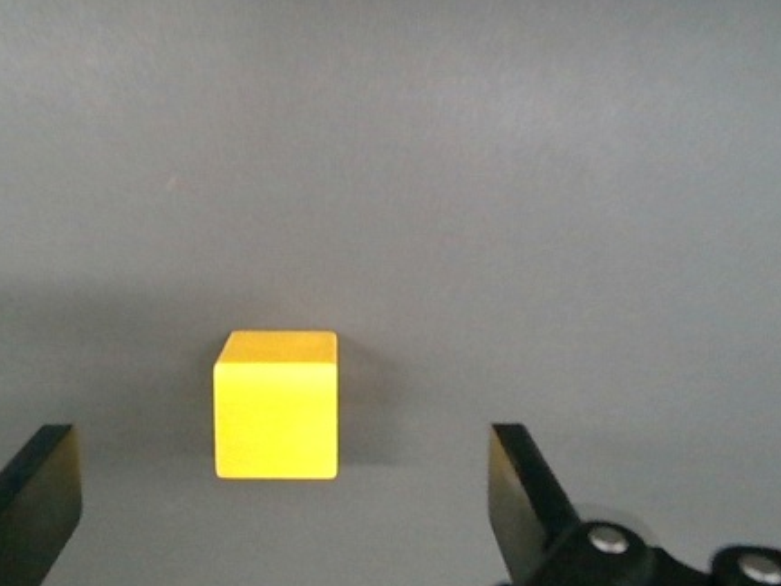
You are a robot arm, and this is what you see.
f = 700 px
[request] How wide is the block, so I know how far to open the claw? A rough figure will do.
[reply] Just about 51 mm.
